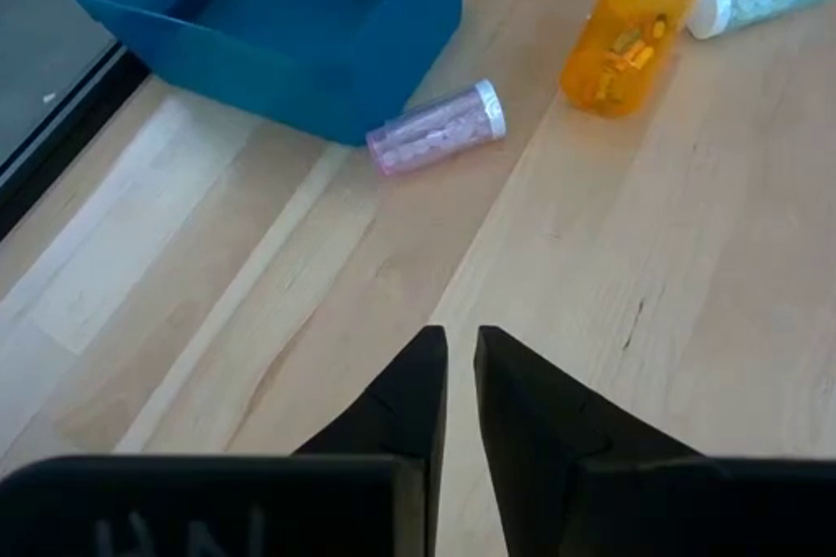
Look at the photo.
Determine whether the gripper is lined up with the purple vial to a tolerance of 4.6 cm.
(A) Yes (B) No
A
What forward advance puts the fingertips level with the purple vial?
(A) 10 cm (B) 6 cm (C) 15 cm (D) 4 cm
C
